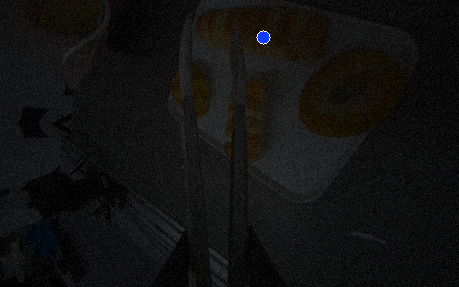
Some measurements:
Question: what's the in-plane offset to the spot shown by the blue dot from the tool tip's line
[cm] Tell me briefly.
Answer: 6.2 centimetres right and 11.2 centimetres up.

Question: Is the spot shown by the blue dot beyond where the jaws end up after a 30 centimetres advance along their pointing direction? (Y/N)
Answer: N

